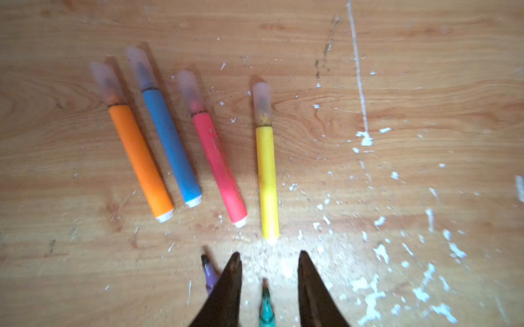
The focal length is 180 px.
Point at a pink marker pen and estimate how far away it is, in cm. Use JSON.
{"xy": [186, 78], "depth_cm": 15.6}
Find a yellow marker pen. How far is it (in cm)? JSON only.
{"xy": [261, 89], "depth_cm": 16.1}
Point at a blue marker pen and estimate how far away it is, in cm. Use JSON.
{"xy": [153, 99], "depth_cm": 15.4}
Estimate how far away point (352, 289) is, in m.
0.182
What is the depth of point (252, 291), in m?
0.176
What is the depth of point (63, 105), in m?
0.162
